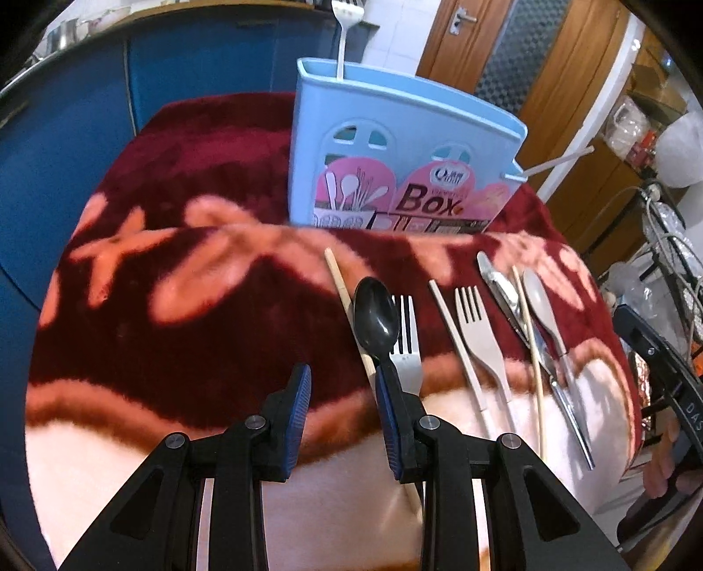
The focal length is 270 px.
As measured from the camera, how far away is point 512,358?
0.517 ft

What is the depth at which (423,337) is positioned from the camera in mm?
153

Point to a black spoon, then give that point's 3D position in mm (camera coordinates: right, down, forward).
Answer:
[376, 321], at (15, 10, 133)

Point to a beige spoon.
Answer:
[541,303]

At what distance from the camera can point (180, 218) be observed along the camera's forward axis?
18.4cm

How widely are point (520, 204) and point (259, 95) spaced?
41.4 cm

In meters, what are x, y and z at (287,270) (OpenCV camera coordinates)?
(-0.034, -0.018, 0.157)

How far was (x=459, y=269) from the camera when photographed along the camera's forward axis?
7.47 inches

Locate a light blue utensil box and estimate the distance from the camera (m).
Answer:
[396, 154], 0.140 m

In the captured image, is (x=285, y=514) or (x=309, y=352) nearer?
(x=285, y=514)

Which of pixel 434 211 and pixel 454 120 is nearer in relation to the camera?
pixel 454 120

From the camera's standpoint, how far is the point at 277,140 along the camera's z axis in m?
0.240

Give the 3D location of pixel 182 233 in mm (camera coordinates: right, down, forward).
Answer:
(-111, -46, 157)

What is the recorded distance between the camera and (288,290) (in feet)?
0.494

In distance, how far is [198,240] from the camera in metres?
0.155

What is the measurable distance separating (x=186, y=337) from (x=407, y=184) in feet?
0.524

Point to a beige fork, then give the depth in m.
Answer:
(477, 325), 0.160 m

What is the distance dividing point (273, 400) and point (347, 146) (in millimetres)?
132

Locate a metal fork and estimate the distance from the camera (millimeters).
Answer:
[407, 343], 148 millimeters

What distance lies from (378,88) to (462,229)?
0.151 meters

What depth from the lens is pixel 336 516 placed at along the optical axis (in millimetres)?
96

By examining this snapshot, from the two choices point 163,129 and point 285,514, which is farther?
point 163,129
